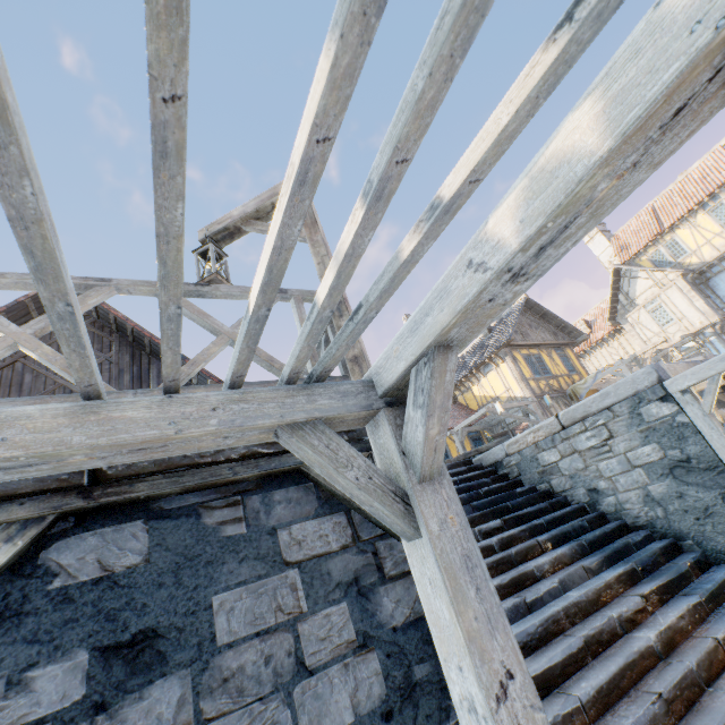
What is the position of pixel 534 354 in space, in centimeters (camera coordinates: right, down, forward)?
(937, -46, 1980)

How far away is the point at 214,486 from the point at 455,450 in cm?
1713

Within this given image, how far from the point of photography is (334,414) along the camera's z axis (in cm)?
188

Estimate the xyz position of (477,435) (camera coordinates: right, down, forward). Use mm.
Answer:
(6071, 3858, 19141)

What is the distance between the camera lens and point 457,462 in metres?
8.03

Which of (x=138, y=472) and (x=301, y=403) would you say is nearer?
(x=301, y=403)

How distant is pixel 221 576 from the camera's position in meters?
2.01

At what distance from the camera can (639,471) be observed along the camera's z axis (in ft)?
17.6

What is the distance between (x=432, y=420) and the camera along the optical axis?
1777mm

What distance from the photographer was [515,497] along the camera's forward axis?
657 centimetres

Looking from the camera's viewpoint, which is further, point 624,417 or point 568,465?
point 568,465

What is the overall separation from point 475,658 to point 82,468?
1827 millimetres

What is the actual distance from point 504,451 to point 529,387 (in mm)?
11957

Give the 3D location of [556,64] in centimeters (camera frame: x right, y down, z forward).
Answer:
(46, -71, 86)

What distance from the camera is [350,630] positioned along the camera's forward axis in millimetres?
2039

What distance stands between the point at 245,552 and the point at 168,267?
1770 millimetres

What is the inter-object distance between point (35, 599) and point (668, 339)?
91.9 feet

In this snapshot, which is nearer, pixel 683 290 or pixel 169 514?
pixel 169 514

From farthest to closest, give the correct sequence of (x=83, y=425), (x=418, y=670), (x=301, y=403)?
(x=418, y=670) → (x=301, y=403) → (x=83, y=425)

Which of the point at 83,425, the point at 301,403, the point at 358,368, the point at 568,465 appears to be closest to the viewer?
the point at 83,425

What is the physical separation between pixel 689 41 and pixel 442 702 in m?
2.82

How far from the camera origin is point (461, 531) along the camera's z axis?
179cm

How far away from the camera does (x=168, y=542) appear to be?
203 cm
